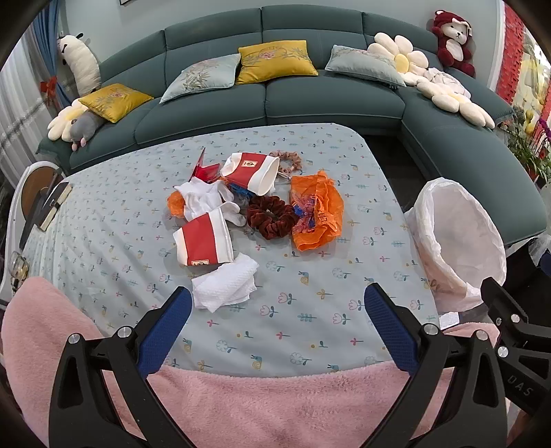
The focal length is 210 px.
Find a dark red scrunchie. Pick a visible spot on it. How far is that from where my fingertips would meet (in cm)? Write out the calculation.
Where the fingertips would meet: pixel (275, 279), depth ≈ 13.1 cm
Dark red scrunchie: pixel (262, 207), depth ≈ 34.8 cm
Forward = object depth − fingertip depth = 34.8 − 13.1 = 21.7 cm
Right of the fingertips ≈ -2.2 cm
Down from the fingertips ≈ -6.2 cm
Total distance = √(forward² + right² + down²) = √(21.7² + (-2.2)² + (-6.2)²) = 22.7 cm
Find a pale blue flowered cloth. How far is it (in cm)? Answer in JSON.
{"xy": [107, 249], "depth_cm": 34.2}
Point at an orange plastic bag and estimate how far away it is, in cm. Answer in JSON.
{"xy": [316, 196], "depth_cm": 35.0}
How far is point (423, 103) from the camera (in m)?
0.744
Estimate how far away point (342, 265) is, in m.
0.300
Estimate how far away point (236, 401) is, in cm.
18.5
